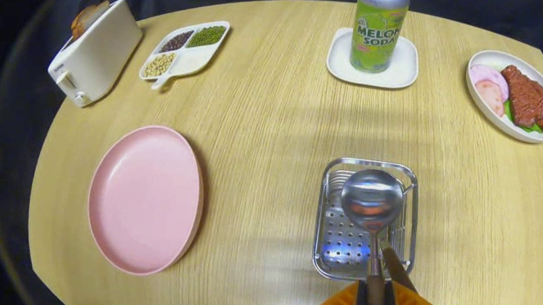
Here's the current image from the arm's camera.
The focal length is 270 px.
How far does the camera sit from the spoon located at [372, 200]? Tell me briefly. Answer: It's roughly 6.5 inches from the lens.
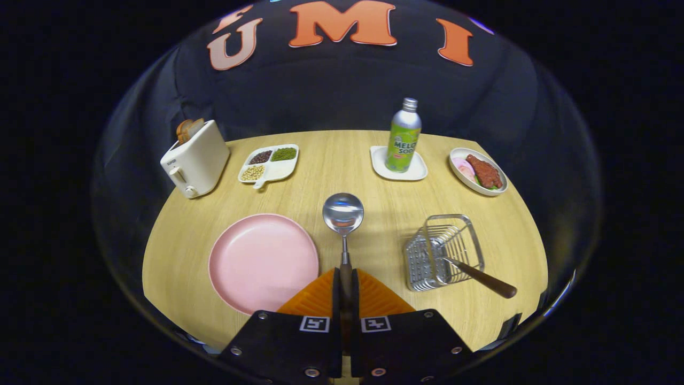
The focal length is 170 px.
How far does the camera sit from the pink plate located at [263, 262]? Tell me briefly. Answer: It's roughly 10.1 inches from the lens.
